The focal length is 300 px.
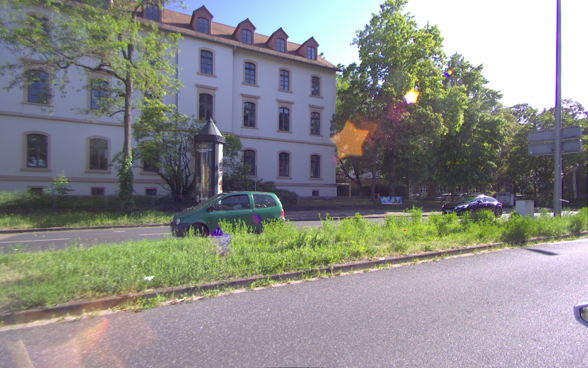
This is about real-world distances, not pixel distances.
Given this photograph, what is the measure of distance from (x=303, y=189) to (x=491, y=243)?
73.1 ft

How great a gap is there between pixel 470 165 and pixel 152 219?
2992 cm

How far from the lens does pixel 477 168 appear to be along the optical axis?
1292 inches

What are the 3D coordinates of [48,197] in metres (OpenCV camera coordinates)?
(-14.15, 0.62, 17.23)

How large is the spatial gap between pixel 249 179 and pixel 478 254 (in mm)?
18272

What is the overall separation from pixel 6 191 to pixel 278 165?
20733 mm

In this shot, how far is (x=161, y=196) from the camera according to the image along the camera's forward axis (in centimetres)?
2084

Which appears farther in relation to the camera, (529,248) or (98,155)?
(98,155)

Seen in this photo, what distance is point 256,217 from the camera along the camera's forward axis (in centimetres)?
912

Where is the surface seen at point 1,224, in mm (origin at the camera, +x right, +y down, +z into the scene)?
(-11801, 1453, 12064)

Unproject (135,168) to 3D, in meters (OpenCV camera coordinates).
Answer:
(-12.23, -1.31, 22.91)

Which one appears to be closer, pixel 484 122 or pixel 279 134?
pixel 279 134

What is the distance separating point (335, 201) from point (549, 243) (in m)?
17.8

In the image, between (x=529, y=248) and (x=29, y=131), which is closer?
(x=529, y=248)

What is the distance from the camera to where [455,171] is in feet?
105

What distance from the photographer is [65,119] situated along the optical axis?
20.9 meters

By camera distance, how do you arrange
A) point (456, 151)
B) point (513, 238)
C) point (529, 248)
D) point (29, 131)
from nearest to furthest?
point (529, 248) → point (513, 238) → point (29, 131) → point (456, 151)

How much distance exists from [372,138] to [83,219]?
2267 centimetres

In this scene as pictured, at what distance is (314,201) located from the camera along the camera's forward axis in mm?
25096

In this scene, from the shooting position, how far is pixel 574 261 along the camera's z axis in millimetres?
6360

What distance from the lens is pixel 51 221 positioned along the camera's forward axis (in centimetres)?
1270

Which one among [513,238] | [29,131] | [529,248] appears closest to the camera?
[529,248]

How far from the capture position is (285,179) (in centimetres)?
2873
